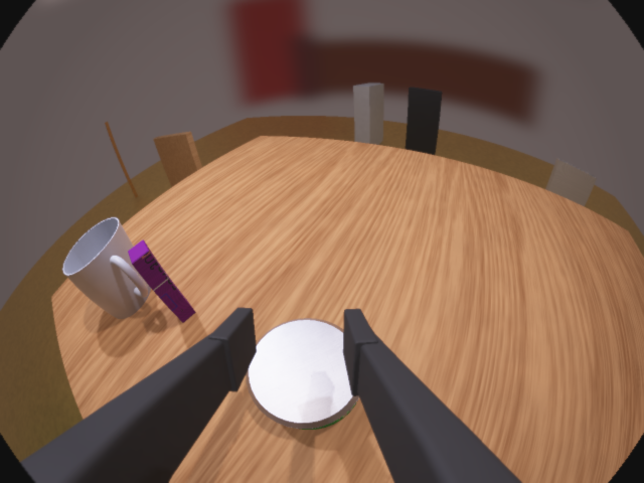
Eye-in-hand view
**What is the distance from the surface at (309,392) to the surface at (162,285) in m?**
0.156

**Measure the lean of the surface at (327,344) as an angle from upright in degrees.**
90

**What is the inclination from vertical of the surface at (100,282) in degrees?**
3

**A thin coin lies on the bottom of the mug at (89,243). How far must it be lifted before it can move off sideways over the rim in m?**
0.089

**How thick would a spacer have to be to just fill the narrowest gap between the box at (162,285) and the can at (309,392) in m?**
0.097

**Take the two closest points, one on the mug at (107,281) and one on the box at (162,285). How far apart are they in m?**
0.019

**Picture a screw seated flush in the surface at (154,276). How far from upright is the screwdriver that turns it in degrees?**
90

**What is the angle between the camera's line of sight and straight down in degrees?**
48

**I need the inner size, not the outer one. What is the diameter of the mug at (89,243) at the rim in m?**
0.095

